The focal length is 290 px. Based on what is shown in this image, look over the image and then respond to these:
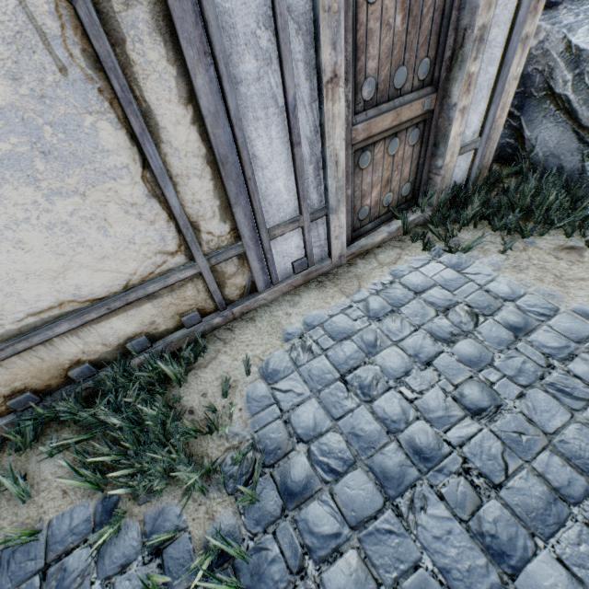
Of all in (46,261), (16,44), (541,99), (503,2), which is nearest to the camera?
(16,44)

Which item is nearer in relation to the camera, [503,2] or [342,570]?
[342,570]

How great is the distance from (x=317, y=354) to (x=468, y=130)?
8.71 ft

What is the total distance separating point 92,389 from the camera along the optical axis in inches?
91.1

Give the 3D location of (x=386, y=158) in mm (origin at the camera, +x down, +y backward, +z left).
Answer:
(-1229, -2666, -837)

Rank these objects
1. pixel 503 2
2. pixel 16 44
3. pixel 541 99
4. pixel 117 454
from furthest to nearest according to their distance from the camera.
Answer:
pixel 541 99 > pixel 503 2 > pixel 117 454 > pixel 16 44

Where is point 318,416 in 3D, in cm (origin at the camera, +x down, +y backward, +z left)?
(82, -198, -16)

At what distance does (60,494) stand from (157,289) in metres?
1.41

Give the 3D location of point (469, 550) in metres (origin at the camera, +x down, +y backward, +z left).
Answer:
(1.25, -1.43, -0.85)

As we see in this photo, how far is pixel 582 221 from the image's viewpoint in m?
2.91

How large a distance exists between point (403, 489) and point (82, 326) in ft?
7.48

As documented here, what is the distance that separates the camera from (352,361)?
223 cm

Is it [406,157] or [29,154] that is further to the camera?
[406,157]

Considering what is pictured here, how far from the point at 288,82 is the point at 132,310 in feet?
6.07

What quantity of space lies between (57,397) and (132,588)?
135 cm

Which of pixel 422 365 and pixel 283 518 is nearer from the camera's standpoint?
pixel 283 518

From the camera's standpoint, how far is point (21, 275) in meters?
1.68

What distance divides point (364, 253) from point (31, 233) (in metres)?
2.63

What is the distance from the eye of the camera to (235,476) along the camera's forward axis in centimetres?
179

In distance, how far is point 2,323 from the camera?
1769 millimetres

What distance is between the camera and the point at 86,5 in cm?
121

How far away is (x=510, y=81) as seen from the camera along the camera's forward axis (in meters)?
2.79

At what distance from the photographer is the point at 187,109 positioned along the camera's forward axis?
1623mm
